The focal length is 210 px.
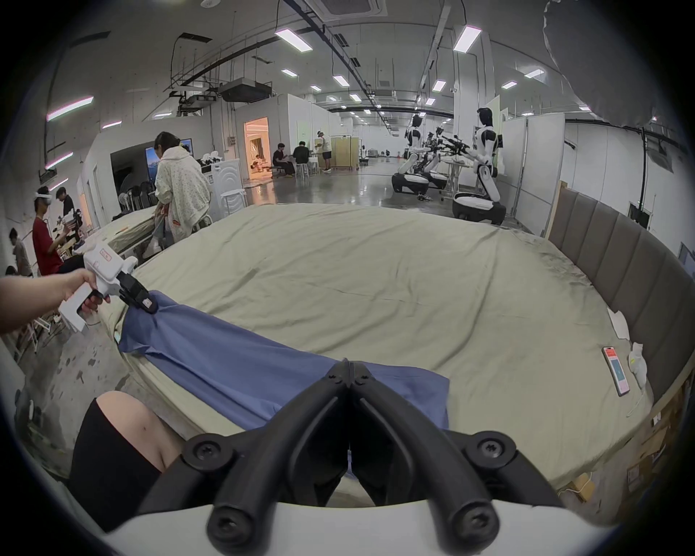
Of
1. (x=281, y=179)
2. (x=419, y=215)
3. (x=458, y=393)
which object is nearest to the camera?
(x=458, y=393)

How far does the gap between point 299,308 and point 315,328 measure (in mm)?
68

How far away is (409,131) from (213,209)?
3.504m

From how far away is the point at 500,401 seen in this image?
0.766 ft

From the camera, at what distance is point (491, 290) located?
1.550 feet

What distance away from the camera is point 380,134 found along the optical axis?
21.278 feet

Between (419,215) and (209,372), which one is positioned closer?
(209,372)

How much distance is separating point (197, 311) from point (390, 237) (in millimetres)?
658

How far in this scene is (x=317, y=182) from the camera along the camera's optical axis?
16.392 feet

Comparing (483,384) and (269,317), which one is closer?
(483,384)

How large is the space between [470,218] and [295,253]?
7.982 ft

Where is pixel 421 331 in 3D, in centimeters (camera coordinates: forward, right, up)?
(37.0, 14.1, -10.3)

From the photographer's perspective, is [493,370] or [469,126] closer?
[493,370]

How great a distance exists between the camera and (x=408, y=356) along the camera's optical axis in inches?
12.82

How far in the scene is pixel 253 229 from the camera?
85.0 cm

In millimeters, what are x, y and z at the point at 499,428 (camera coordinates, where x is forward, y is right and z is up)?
(197, 229, -226)

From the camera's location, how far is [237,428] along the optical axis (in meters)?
0.210

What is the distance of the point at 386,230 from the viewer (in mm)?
799

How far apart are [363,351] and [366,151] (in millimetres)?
8182

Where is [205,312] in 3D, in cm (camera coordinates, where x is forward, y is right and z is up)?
(40.4, -33.0, -8.0)

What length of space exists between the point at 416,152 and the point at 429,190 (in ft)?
3.519

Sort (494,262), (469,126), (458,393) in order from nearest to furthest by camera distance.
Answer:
(458,393) < (494,262) < (469,126)

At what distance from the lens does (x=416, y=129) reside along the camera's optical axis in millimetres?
2977
